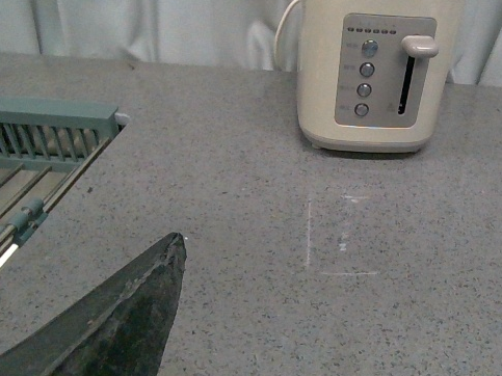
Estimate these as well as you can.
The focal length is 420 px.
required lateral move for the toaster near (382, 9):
Right
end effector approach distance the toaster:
31.1 centimetres
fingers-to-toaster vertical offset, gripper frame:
Up by 0.8 centimetres
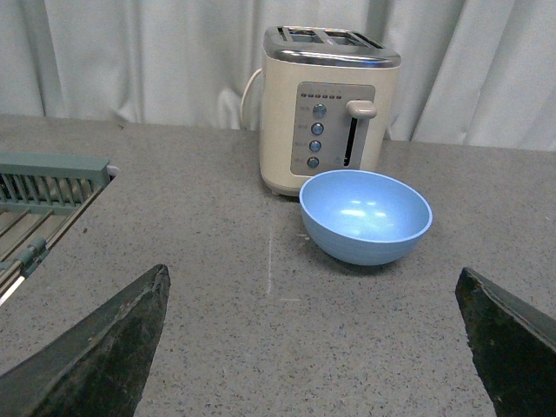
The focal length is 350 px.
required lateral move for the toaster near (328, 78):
Right
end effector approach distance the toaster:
31.3 centimetres
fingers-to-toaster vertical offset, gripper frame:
Up by 0.7 centimetres
